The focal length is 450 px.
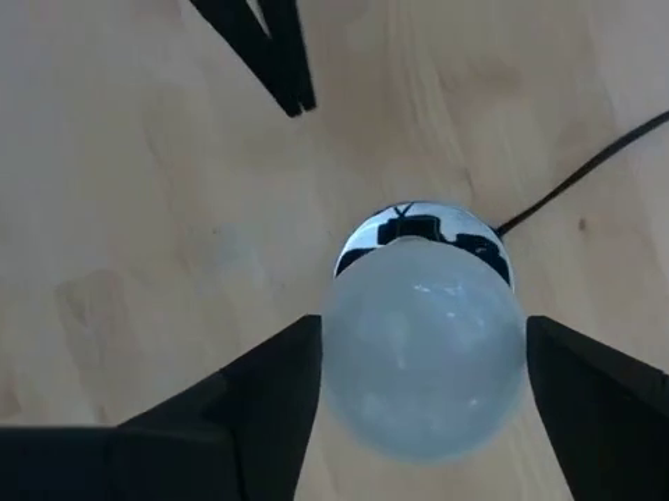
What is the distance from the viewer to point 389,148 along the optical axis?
25.3 cm

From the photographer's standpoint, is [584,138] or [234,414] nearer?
[234,414]

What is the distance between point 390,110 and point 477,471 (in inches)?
8.34

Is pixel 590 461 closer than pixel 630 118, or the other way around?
pixel 590 461

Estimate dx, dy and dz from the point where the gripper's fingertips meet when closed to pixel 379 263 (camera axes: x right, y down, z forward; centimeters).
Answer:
(-0.9, -1.6, 1.0)

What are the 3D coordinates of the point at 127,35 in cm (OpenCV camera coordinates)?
(-12.0, -12.6, 27.6)

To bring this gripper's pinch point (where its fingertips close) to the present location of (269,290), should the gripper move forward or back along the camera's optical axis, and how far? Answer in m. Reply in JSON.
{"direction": "forward", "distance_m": 0.160}

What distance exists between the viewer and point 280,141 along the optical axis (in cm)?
26.3

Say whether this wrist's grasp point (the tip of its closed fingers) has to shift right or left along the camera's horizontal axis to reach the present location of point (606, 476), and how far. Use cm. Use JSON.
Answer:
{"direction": "right", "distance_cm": 2.3}

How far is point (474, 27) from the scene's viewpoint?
0.243 meters

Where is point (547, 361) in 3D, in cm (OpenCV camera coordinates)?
(4.4, 2.3, 8.9)

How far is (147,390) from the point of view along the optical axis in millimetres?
281

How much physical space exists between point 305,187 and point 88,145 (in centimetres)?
13.4

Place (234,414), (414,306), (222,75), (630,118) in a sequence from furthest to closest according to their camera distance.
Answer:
(222,75) > (630,118) > (414,306) > (234,414)

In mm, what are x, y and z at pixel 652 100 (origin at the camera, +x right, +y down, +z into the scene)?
(173, -82, 229)

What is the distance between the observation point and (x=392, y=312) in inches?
4.27

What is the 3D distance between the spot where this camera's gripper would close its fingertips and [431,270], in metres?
0.015

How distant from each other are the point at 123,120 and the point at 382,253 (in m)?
0.223

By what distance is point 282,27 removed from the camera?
0.120 metres

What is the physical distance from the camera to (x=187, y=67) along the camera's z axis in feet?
0.888

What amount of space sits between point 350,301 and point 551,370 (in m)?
0.049

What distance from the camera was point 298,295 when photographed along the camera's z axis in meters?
0.264

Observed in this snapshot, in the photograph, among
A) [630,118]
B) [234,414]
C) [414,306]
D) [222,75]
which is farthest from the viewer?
[222,75]

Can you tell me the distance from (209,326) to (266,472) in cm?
21.1

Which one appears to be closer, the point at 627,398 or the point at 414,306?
the point at 627,398

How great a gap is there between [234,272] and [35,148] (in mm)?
143

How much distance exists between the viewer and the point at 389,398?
0.104 meters
